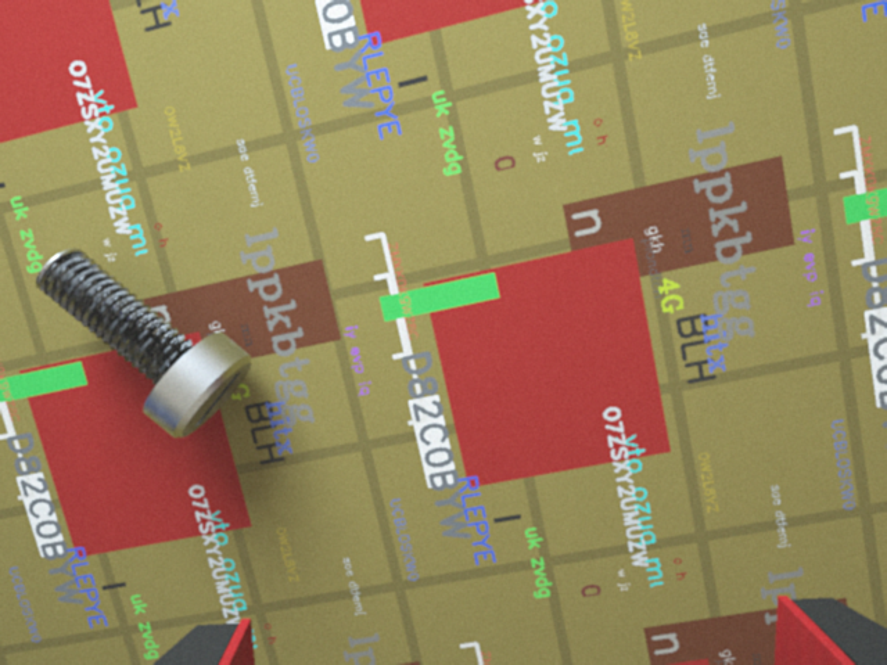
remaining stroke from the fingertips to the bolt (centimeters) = 13
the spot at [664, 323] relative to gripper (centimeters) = right: 7, then up: 3, then forward: 14
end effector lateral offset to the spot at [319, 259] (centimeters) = left: 5
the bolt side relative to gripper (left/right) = left
